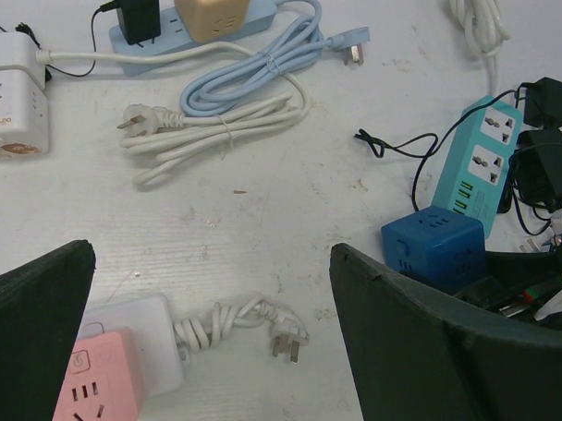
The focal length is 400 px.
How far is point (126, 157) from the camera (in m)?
0.39
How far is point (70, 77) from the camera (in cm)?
39.9
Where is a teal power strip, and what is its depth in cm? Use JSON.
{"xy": [470, 187], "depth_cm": 39.1}
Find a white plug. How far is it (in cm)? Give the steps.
Pixel: (2, 100)
Edge pixels: (2, 70), (2, 157)
Apparent size = 157 - 70 = 87 px
Actual size ≈ 7.5 cm
Depth = focal length * actual size / apparent size = 400 * 7.5 / 87 = 34.5 cm
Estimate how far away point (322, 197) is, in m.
0.40
